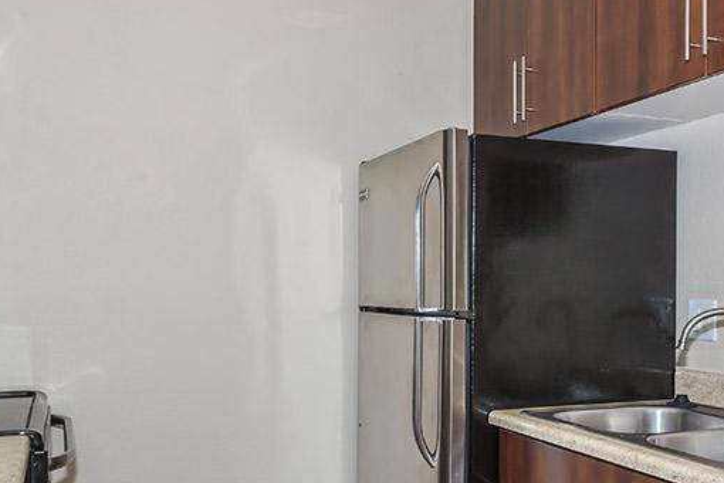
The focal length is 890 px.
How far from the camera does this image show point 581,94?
8.24ft

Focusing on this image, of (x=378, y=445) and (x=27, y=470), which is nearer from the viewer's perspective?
(x=27, y=470)

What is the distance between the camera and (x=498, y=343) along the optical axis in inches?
96.2

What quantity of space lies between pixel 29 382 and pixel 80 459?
29cm

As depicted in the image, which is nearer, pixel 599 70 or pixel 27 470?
pixel 27 470

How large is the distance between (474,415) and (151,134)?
1405mm

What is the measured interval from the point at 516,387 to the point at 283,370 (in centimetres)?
93

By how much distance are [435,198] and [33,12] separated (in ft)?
4.57

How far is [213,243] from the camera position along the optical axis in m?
3.02

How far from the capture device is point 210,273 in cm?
302

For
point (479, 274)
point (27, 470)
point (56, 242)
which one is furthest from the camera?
point (56, 242)

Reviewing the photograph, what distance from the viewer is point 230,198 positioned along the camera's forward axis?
305 centimetres

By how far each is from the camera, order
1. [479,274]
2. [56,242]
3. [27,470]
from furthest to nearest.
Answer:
1. [56,242]
2. [479,274]
3. [27,470]

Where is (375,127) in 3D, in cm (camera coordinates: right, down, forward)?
(5, -40, 323)

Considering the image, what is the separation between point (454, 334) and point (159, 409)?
43.0 inches

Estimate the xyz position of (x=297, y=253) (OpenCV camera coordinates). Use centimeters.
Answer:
(-22, 5, 311)

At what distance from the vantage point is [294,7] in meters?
3.16

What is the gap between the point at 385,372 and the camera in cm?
281

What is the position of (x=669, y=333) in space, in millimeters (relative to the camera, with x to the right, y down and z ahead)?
(953, 285, 2673)

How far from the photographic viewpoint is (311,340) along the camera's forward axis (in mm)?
3114

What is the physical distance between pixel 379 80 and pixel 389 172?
562 millimetres

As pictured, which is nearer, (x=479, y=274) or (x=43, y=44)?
(x=479, y=274)

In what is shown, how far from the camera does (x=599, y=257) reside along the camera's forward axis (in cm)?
259
